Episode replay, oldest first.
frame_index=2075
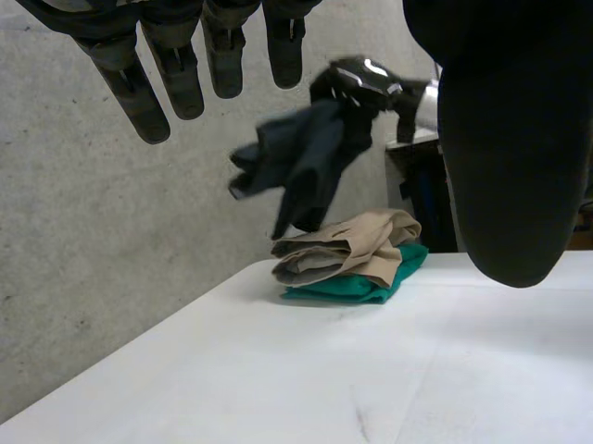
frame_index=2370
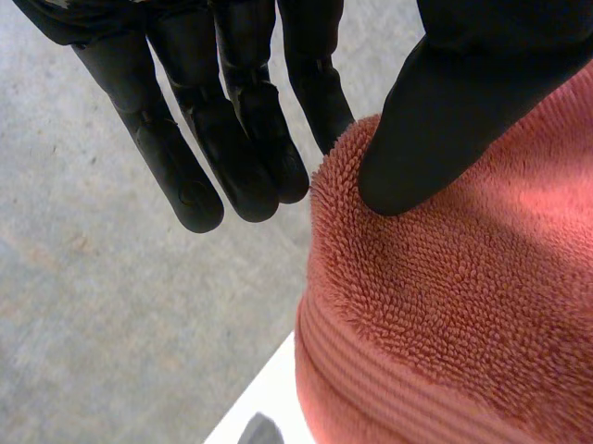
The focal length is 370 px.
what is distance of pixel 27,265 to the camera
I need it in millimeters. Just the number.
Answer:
584
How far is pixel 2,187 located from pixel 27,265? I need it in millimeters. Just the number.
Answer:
129
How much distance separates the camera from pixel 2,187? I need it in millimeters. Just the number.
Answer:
572
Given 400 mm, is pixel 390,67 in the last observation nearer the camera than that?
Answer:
nope
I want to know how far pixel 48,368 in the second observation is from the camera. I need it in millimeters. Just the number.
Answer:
594
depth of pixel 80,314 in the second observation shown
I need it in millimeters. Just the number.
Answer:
611
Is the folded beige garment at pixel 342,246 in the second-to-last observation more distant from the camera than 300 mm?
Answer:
yep
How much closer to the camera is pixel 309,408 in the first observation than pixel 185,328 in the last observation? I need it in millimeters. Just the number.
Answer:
290
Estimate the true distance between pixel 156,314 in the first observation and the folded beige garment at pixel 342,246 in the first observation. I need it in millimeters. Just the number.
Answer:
425
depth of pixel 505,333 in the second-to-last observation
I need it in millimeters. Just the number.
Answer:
415
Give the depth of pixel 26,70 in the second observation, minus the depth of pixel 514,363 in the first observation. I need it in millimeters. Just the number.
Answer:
219
